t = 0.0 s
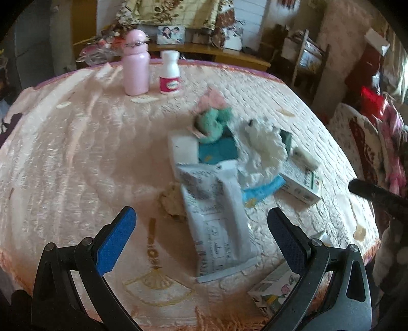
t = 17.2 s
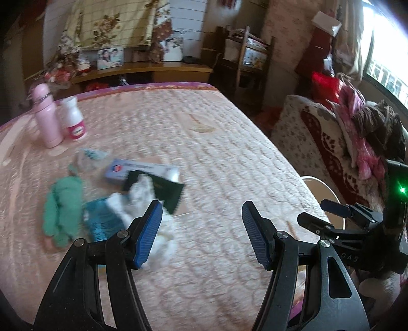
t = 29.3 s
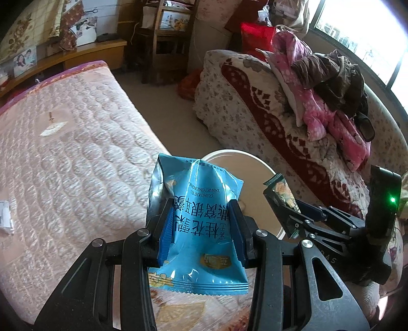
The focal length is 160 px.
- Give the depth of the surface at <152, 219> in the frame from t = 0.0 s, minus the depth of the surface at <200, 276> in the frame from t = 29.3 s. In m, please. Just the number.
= 0.083
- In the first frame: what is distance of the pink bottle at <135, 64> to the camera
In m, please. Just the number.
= 0.275
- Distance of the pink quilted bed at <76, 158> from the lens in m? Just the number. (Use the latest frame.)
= 0.192
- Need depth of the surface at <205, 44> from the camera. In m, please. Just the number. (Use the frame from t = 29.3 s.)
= 1.160
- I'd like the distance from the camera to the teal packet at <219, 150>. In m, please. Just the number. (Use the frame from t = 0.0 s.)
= 0.218
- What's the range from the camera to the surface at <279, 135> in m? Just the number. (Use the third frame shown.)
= 0.554
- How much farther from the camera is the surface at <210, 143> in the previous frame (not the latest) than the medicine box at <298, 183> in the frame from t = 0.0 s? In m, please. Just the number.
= 0.167
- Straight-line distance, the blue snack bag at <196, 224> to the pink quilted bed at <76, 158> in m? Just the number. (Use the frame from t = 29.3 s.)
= 0.220
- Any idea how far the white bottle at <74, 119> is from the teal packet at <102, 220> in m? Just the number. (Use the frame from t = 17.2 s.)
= 0.262
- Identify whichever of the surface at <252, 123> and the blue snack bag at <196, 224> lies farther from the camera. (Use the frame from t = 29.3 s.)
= surface at <252, 123>
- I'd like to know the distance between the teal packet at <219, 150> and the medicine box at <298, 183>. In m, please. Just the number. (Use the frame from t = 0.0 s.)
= 0.128
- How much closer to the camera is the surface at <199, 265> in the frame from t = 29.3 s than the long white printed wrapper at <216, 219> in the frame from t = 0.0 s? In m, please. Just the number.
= 0.048
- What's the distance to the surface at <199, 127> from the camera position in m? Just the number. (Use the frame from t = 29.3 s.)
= 1.015
